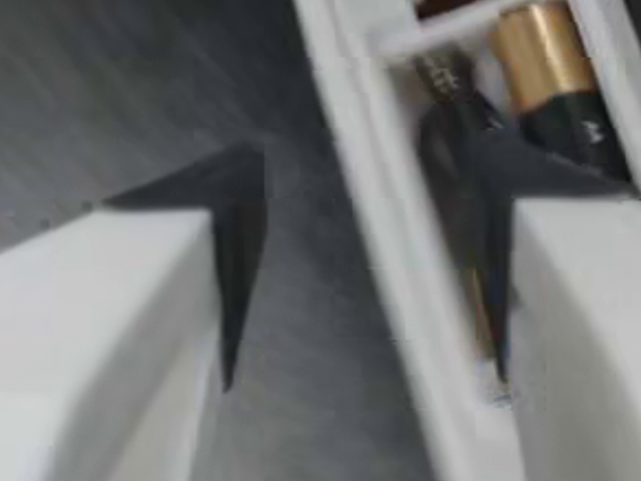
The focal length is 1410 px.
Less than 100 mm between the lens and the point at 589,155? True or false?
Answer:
False
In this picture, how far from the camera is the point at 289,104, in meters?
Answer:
Its depth is about 0.246 m.
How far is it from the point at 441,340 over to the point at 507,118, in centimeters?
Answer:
Roughly 3.7 cm in a straight line.
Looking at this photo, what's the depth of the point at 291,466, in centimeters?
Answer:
I'd say 23.1 cm.
